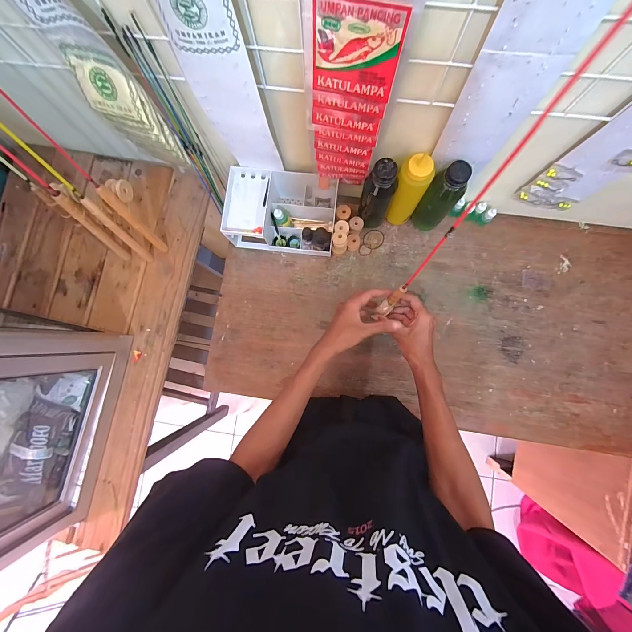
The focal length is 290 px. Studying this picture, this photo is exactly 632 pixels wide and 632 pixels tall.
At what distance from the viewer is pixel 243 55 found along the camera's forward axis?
0.344m

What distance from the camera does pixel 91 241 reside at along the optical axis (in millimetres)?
628

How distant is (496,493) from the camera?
1337 mm

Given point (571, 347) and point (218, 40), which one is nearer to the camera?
point (218, 40)

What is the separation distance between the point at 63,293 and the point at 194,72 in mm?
524

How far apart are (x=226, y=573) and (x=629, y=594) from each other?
0.834 m

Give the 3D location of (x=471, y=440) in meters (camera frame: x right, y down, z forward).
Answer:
(0.704, 0.562, 1.318)

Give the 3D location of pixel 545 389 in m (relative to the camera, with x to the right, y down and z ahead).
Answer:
(0.494, 0.157, 0.627)

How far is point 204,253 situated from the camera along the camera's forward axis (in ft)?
2.411

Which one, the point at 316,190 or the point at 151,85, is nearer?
the point at 151,85

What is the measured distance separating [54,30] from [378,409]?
0.720 metres

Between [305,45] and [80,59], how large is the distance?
0.319 metres

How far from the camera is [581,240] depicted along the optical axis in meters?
0.650

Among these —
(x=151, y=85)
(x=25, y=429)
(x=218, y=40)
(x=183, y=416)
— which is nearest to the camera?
(x=218, y=40)

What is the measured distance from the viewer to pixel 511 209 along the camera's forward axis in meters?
0.614

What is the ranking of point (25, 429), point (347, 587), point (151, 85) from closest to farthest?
point (347, 587) → point (151, 85) → point (25, 429)

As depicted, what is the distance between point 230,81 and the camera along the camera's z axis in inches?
14.87

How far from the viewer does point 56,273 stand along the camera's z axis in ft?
2.047

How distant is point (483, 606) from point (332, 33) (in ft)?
1.833

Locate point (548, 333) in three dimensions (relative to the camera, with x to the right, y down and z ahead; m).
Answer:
(0.513, 0.038, 0.646)

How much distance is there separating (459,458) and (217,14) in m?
0.614

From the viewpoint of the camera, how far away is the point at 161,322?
1.965 feet
